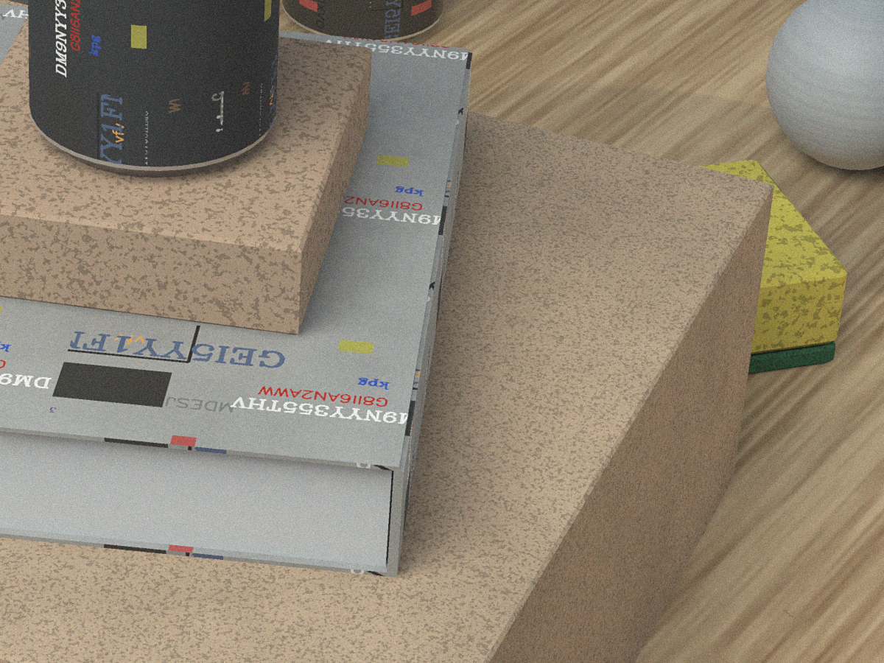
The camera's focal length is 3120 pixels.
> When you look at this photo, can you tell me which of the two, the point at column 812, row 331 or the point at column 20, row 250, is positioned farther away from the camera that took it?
the point at column 812, row 331
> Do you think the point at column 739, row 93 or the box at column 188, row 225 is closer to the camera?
the box at column 188, row 225
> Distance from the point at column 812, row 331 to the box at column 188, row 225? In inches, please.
10.6 in
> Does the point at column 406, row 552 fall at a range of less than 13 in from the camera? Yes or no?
no
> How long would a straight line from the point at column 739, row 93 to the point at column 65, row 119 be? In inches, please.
15.3 in
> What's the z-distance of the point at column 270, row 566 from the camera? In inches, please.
24.7 in
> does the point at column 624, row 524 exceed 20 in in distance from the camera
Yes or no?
yes
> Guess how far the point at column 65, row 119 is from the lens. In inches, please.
25.7 in
